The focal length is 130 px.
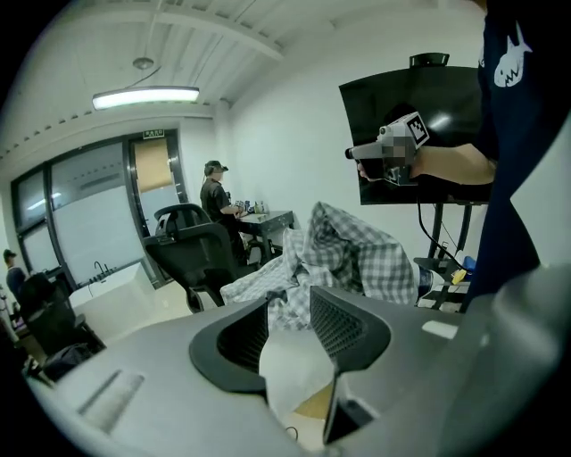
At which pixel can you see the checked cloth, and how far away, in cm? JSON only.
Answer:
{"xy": [357, 251], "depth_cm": 25.0}

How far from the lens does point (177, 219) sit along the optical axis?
53.2 centimetres

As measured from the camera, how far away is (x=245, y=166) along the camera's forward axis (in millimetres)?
1978

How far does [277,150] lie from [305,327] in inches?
66.92

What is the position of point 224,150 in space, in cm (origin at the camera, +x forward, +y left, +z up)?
(194.9, 104.6, 123.2)

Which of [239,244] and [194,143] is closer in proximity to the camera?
[239,244]

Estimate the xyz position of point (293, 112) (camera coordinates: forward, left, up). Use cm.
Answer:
(121.7, -6.0, 123.0)

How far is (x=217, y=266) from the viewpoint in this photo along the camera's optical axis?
64.2 cm

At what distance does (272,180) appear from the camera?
170.3 centimetres

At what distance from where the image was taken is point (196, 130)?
1769 millimetres

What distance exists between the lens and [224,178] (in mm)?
2024

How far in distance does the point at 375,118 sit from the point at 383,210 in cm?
74.8

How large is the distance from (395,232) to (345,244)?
109.1 centimetres

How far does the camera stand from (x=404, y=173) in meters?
0.23

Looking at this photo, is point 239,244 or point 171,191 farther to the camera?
point 171,191

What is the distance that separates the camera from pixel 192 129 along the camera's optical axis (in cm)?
171.0

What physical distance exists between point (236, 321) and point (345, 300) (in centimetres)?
7.0

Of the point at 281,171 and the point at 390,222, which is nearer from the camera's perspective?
the point at 390,222
